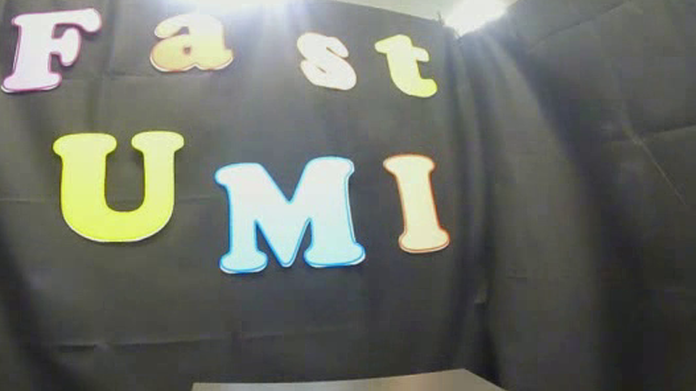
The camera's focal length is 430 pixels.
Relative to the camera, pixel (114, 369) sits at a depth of 31.1 inches.
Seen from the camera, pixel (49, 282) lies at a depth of 30.7 inches.
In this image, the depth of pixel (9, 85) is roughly 33.3 inches.
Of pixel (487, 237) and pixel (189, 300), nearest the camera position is pixel (189, 300).
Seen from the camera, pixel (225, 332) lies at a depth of 36.4 inches.
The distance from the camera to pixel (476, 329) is 43.8 inches.
